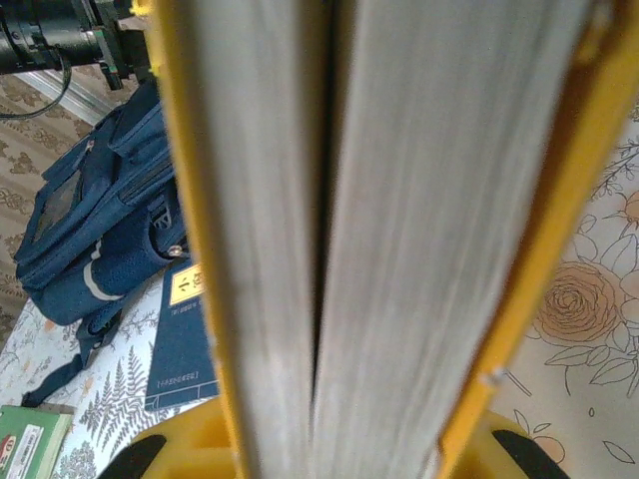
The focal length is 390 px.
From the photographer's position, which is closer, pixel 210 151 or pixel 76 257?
pixel 210 151

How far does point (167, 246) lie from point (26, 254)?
0.18 metres

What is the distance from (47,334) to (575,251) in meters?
0.61

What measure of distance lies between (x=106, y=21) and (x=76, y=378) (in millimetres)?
358

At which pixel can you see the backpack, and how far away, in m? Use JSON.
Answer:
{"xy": [100, 220], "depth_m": 0.358}

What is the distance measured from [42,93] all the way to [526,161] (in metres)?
0.97

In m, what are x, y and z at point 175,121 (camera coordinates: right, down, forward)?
(-0.016, -0.013, 0.042)

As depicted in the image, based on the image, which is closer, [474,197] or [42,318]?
[474,197]

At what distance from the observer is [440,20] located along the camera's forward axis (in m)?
0.04

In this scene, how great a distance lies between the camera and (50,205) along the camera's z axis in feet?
1.41

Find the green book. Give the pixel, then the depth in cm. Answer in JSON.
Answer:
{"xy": [25, 439], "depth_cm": 39.1}

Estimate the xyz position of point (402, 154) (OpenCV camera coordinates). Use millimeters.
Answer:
(8, -9, 40)

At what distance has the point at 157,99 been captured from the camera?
12.64 inches

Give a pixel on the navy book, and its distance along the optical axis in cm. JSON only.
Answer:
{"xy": [180, 339], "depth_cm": 32.0}

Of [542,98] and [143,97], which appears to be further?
[143,97]

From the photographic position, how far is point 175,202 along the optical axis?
1.091 ft

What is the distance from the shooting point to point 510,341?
48 mm

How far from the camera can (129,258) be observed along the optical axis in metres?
0.35

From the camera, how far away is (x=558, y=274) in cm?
18.5

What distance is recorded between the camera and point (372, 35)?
3.7cm
